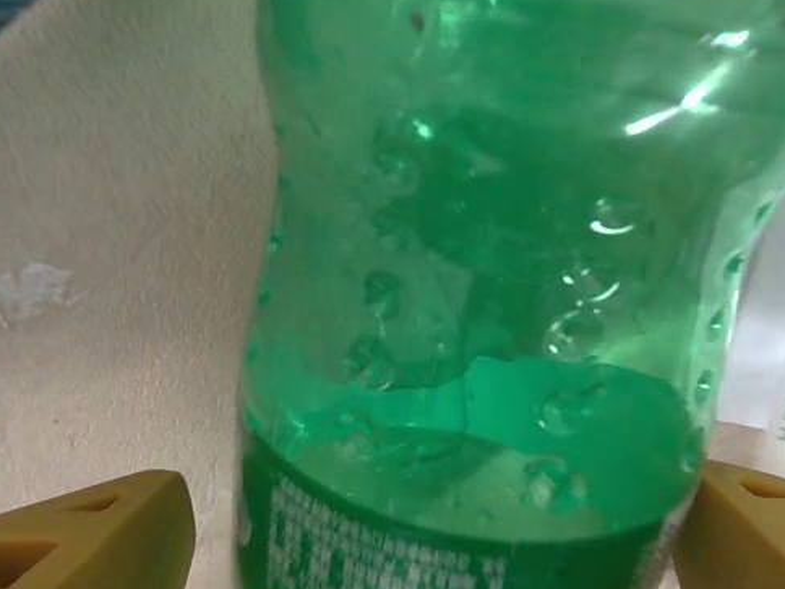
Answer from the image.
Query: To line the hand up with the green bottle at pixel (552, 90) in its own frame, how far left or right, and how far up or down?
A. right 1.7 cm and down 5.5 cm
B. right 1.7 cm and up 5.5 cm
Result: B.
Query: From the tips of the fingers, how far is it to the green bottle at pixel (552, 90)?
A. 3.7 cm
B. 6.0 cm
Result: B.
